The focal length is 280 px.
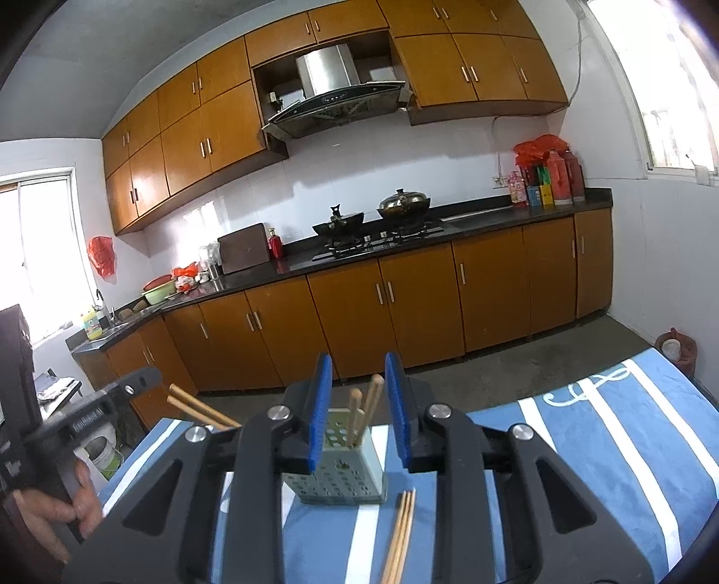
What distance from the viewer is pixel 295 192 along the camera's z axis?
1.834m

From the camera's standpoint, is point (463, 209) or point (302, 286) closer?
point (302, 286)

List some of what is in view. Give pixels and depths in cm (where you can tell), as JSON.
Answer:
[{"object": "stove", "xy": [378, 241], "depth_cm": 147.7}, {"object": "striped cloth", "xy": [629, 440]}, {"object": "perforated holder", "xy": [335, 467], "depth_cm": 26.8}, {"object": "counter", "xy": [472, 220]}]

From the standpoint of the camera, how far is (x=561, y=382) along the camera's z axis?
42.31 inches

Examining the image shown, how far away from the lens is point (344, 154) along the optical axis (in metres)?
1.727

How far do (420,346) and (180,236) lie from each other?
2104 millimetres

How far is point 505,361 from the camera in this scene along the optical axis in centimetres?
140.0

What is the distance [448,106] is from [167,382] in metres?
2.508

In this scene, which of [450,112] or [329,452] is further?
[450,112]

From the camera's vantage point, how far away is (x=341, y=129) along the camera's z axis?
167.4cm

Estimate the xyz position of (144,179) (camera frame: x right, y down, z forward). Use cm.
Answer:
(-162.3, -86.3, 148.6)

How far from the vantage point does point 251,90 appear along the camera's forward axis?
1272 mm

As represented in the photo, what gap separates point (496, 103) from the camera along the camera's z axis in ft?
4.110

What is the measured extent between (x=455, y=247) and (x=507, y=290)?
1.308 feet

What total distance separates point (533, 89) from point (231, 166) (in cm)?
201.1

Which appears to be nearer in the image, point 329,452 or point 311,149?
point 329,452

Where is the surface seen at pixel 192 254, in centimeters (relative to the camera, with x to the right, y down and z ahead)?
(-141.7, -32.9, 203.5)

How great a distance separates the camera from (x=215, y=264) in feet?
6.421
